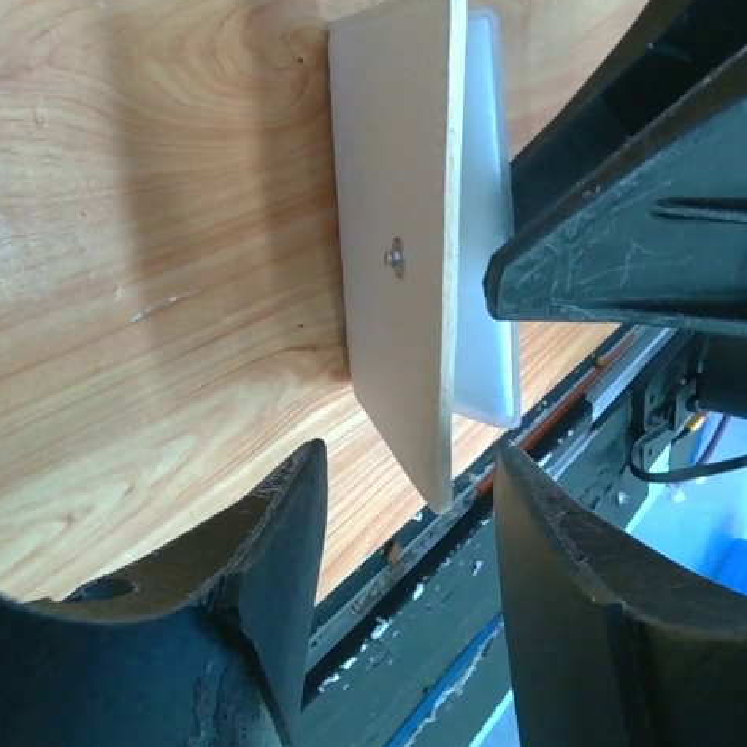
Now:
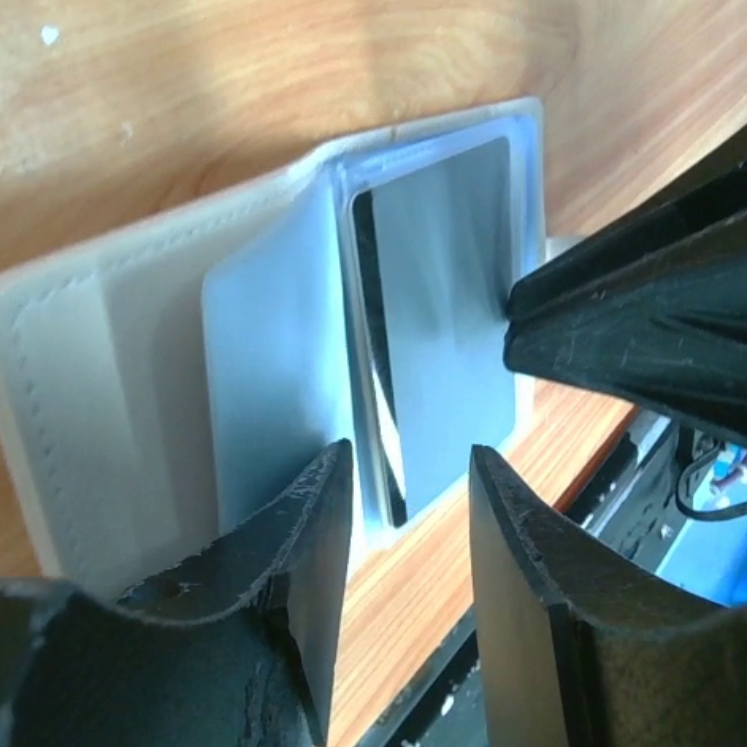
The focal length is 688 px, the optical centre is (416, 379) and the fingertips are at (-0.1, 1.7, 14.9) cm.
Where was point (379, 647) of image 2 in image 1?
[342, 508]
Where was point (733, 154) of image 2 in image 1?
[642, 37]
